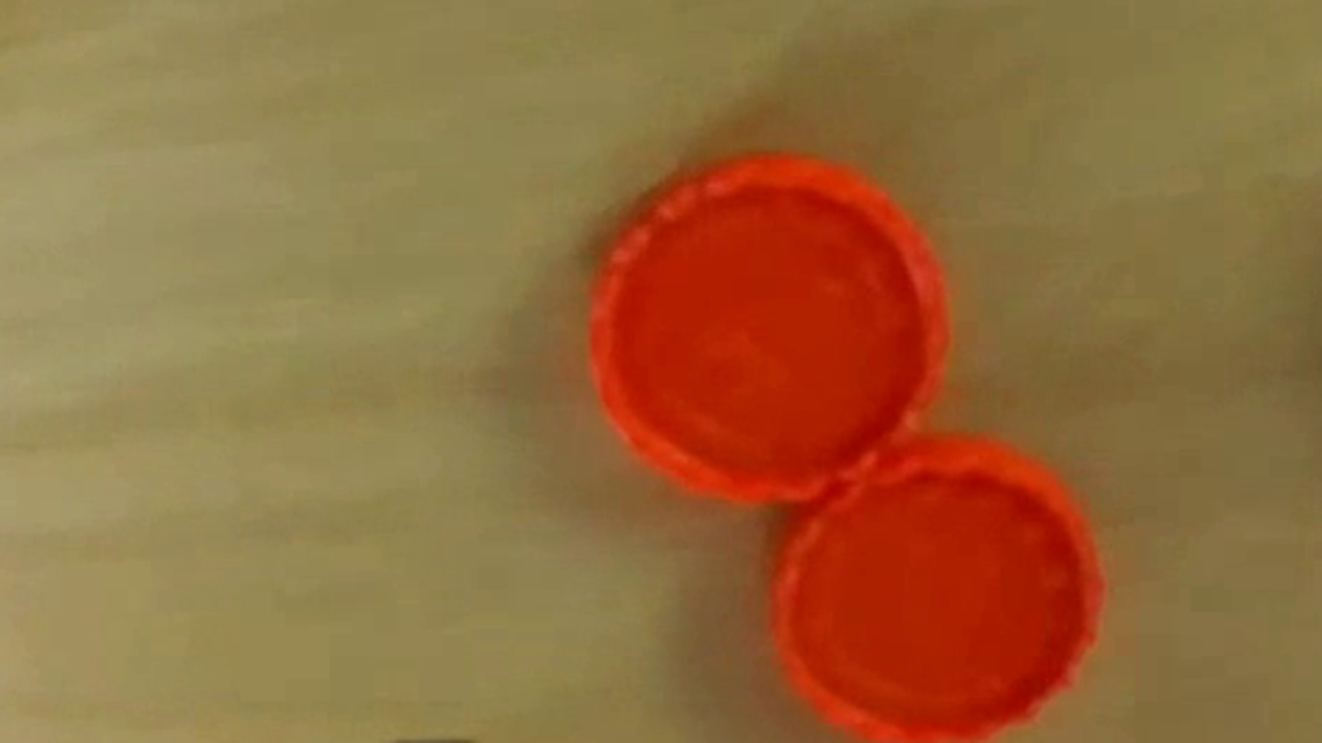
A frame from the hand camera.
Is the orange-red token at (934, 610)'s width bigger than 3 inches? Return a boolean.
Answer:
false
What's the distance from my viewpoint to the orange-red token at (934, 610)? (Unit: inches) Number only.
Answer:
7.7
